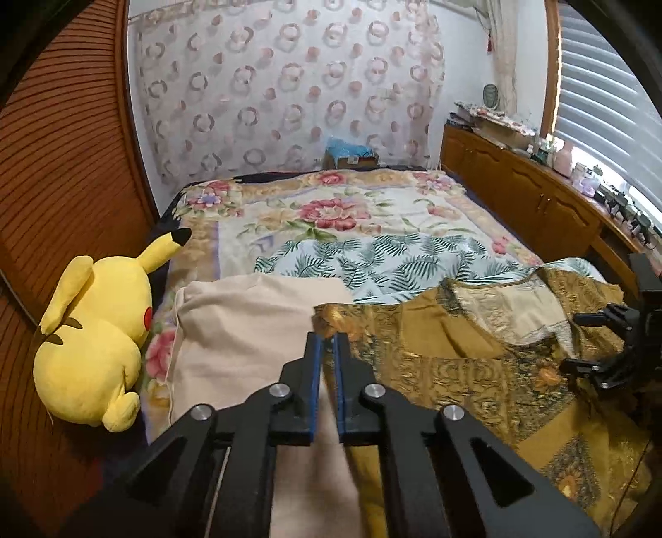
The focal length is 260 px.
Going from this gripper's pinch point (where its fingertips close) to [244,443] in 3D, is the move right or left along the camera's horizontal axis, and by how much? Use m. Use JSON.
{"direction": "left", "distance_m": 0.021}

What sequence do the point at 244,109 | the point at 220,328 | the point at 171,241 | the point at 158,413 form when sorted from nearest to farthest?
the point at 220,328, the point at 158,413, the point at 171,241, the point at 244,109

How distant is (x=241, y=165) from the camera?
166.6cm

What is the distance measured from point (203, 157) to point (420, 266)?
168.3 cm

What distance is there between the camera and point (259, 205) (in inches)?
39.05

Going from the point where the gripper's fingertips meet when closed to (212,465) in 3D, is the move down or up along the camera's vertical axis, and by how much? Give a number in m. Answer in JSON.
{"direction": "down", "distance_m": 0.018}

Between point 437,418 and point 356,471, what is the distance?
0.289 feet

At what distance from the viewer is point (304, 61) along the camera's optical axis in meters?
1.26

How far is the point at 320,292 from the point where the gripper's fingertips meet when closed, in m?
0.09

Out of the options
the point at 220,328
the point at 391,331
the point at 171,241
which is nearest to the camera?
the point at 220,328

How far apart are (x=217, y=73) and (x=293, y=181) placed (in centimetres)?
105.9

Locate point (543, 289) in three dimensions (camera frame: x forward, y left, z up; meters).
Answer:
(0.264, -0.304, -0.021)

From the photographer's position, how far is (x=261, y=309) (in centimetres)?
19.5

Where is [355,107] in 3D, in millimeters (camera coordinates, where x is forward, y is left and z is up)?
(1558, -196, 1222)

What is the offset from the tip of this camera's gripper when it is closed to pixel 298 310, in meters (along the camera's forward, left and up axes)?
(0.058, 0.022, 0.008)

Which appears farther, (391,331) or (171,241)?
(171,241)

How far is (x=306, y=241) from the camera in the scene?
680mm

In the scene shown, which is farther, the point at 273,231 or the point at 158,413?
the point at 273,231

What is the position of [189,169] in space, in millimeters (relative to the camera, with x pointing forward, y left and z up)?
(1564, 1028, 777)

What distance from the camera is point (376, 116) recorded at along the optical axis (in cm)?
162.1

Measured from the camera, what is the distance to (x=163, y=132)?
1.31 meters

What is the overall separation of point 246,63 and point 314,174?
1019mm

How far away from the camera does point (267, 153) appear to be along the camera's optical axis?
165.7cm

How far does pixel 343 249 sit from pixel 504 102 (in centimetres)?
192.5

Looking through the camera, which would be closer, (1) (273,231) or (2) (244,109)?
(1) (273,231)

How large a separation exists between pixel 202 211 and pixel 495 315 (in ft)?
3.32

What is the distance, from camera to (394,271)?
2.107ft
